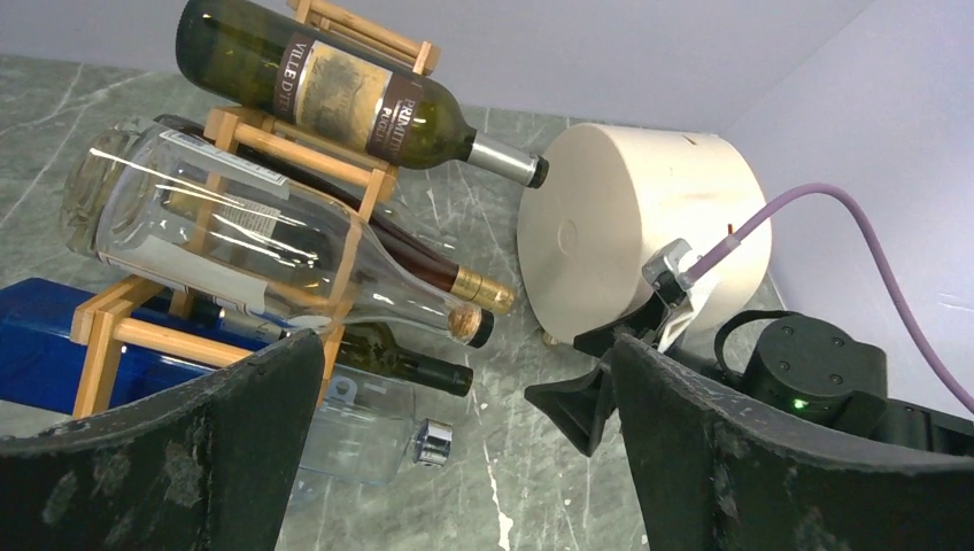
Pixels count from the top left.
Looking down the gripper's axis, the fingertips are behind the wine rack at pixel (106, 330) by 5.7 centimetres.
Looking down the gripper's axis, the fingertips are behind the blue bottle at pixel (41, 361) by 7.1 centimetres.
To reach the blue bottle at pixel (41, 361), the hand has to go left.
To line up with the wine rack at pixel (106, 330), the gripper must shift left.
